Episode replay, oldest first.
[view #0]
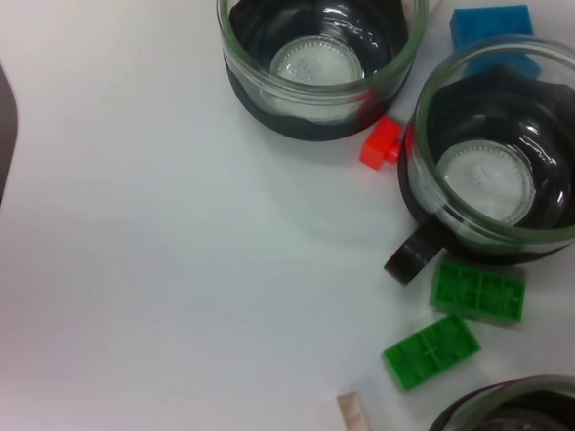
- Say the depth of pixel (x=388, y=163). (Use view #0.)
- 24.9 centimeters
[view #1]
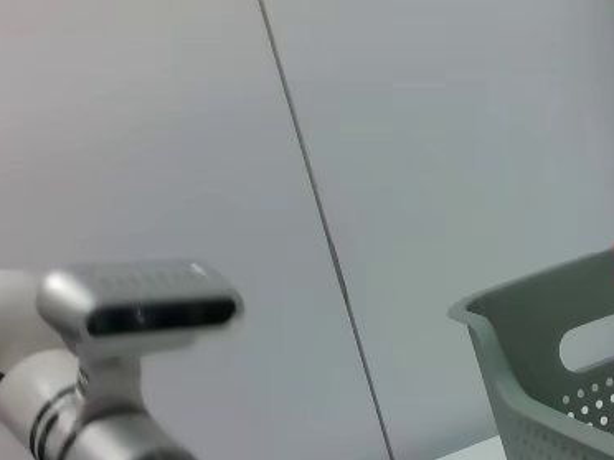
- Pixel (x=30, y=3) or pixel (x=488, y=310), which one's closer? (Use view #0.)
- Pixel (x=488, y=310)
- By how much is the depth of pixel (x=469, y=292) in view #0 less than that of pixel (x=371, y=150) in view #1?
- 66.5 centimeters
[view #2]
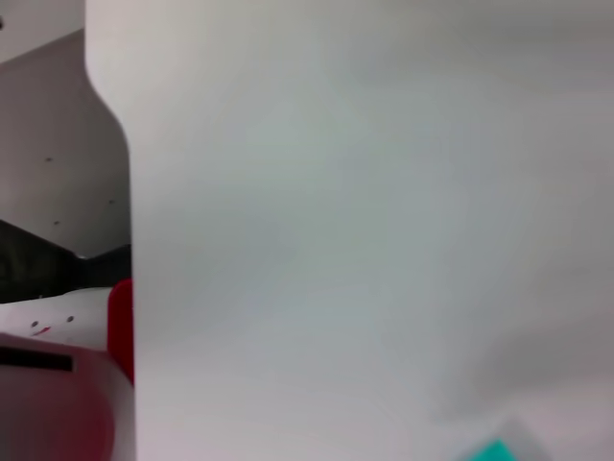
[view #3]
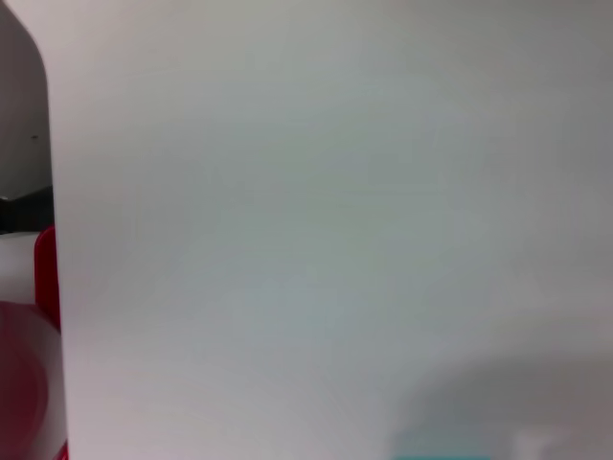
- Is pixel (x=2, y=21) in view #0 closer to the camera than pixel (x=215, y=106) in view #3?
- No
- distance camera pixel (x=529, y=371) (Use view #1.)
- 56.0 centimeters
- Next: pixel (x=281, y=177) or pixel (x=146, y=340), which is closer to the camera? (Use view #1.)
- Pixel (x=146, y=340)
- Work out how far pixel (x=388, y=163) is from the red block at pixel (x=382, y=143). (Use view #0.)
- 1.3 centimeters
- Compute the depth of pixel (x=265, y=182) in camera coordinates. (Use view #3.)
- 21.9 centimeters
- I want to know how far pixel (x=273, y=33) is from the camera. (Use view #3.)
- 22.9 centimeters
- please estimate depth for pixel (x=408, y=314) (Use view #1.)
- 90.9 centimeters
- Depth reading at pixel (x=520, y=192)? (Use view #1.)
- 92.5 centimeters
